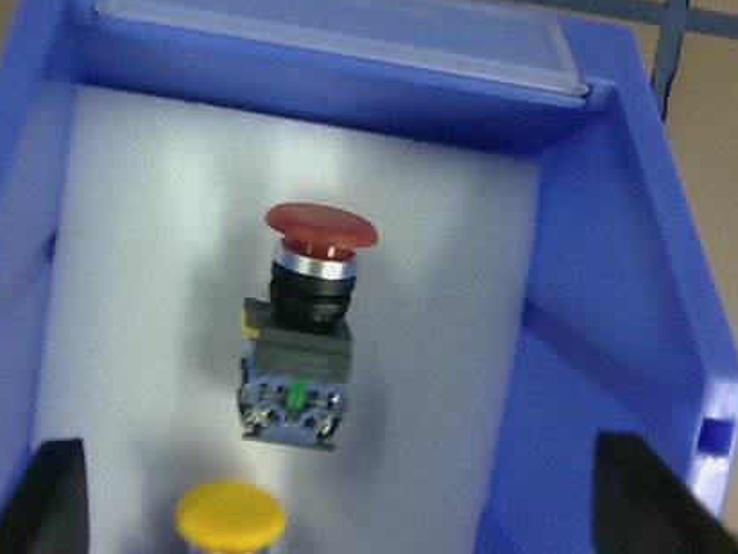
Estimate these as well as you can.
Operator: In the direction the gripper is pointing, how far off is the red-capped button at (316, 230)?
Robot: 11.3 cm
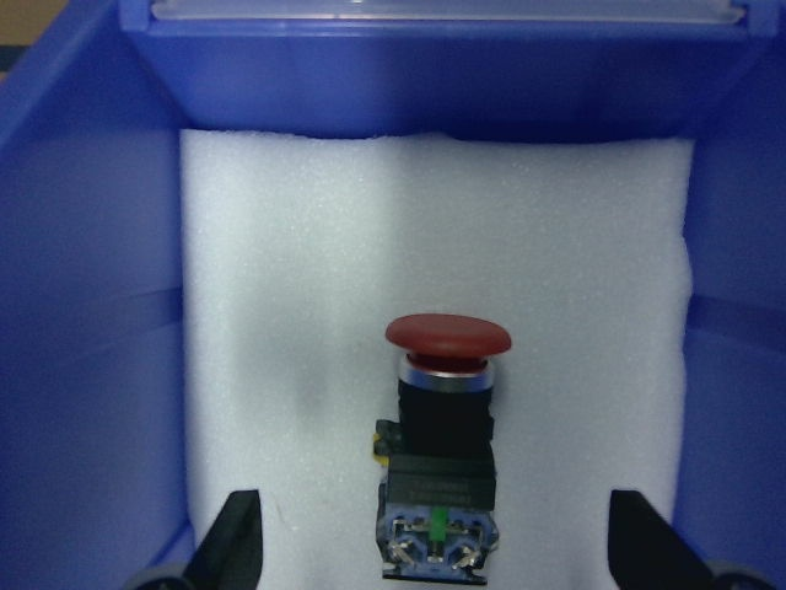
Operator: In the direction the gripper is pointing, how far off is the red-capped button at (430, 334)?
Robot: 1.0 cm
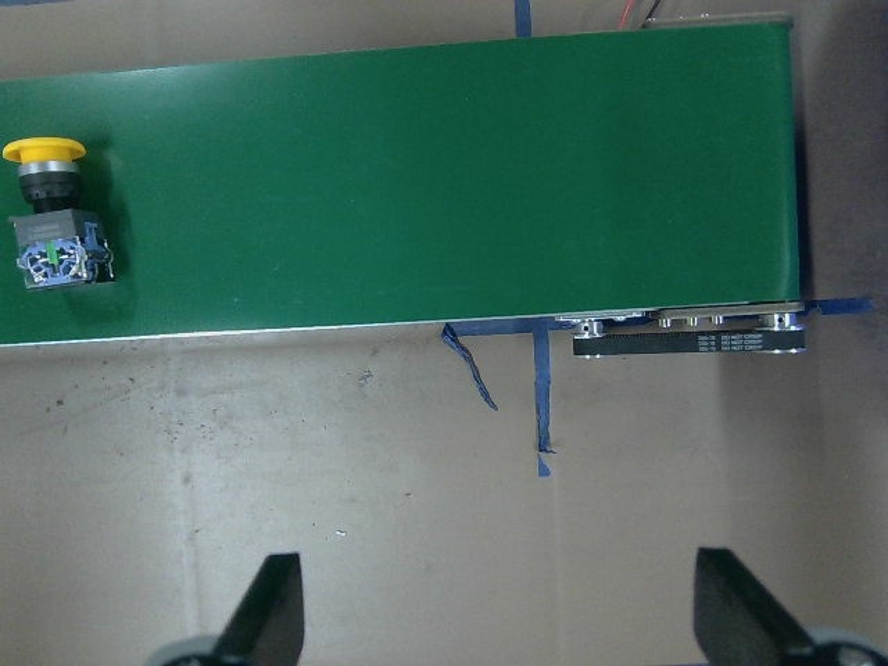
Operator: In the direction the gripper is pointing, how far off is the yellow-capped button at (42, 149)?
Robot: 19.9 cm
